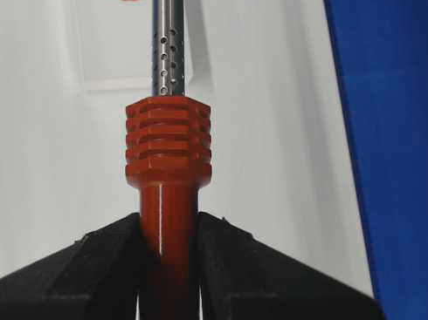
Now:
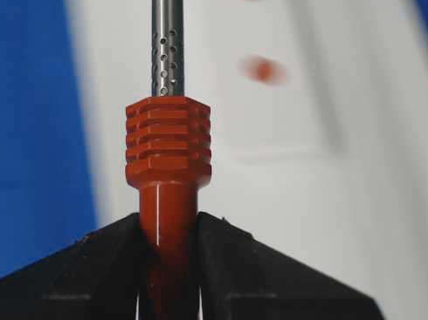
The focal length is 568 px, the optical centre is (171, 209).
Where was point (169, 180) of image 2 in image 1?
moved
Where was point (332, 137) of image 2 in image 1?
[192, 66]
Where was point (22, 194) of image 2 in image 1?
out of view
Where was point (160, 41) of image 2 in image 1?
moved
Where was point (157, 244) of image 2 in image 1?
moved
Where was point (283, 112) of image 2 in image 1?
[137, 34]
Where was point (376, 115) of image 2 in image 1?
[242, 42]
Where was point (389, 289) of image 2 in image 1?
hidden
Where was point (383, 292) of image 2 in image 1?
hidden
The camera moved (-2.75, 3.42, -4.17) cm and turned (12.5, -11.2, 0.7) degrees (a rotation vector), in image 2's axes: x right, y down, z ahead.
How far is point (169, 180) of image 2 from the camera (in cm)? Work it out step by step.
Same point in image 1: it moved, so can't triangulate
Depth: about 15.0 cm
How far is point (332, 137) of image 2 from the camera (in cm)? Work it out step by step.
Same point in image 1: (192, 66)
Lens distortion: small
Without the rotation = (192, 66) rotated by (-12.5, 11.2, -0.7) degrees = (302, 190)
Disparity in y = 190 - 137 = 53 px
Pixels from centre = 190 - 209 = -19 px
Depth = (focal length * move down - pixels from centre * move ahead) / disparity = (568 * 3.42 - (-19) * (-4.17)) / 53 = (1942.56 - 79.23) / 53 = 1863.33 / 53 = 35.2 cm
